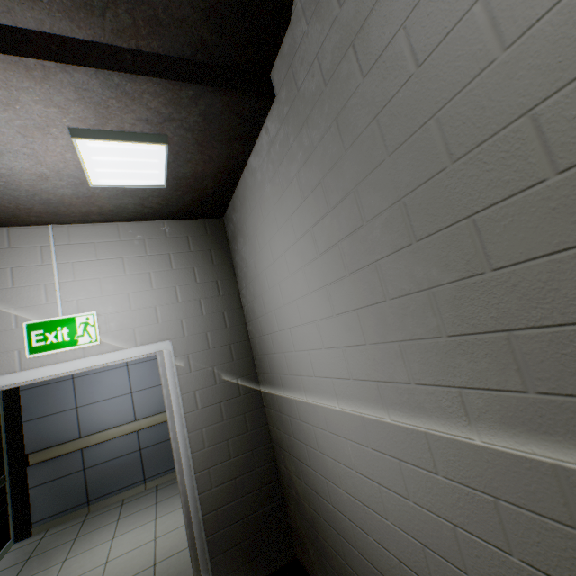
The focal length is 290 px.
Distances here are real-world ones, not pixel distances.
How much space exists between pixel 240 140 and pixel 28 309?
212 cm

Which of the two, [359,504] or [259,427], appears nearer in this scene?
[359,504]

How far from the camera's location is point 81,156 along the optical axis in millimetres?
1733

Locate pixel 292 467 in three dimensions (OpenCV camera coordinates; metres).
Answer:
(0.03, 1.50, 2.41)

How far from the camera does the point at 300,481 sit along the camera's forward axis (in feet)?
7.53

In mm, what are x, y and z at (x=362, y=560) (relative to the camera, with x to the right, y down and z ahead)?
(421, 1544, 1634)

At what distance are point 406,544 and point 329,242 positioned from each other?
142 cm

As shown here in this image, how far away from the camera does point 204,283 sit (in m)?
2.89

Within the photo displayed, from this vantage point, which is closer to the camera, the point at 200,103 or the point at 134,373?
the point at 200,103

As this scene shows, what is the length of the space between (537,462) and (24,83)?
2393 millimetres

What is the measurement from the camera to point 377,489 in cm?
141

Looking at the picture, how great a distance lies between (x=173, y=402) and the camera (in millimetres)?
2229

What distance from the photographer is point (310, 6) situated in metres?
1.32

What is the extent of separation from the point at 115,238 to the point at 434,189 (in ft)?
8.88

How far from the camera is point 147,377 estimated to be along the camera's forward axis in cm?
532

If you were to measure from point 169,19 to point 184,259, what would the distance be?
6.14 ft

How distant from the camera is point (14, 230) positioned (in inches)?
93.5

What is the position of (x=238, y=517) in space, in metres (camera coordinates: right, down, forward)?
(-0.44, 2.01, 2.52)

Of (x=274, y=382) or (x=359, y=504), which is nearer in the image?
(x=359, y=504)

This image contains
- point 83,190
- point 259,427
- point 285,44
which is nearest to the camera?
point 285,44

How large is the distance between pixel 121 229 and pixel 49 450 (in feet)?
13.7

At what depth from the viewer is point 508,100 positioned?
0.71 metres

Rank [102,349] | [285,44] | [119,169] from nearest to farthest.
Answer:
1. [285,44]
2. [119,169]
3. [102,349]
